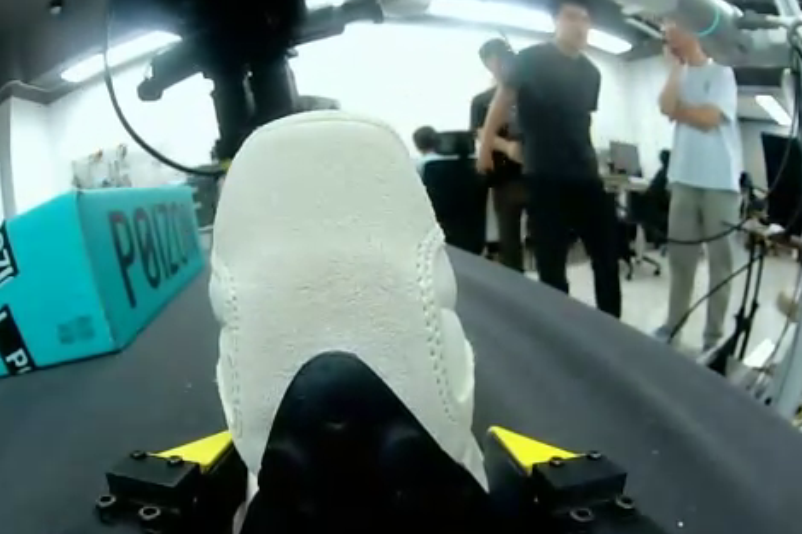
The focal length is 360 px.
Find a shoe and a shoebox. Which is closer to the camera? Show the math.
Shoe: pixel (328, 241), depth ~ 8.4 cm
Shoebox: pixel (67, 280), depth ~ 24.6 cm
Compare the depths: 8.4 < 24.6
Answer: shoe
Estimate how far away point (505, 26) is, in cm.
272.0
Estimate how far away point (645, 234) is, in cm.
253.2
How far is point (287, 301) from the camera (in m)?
0.083
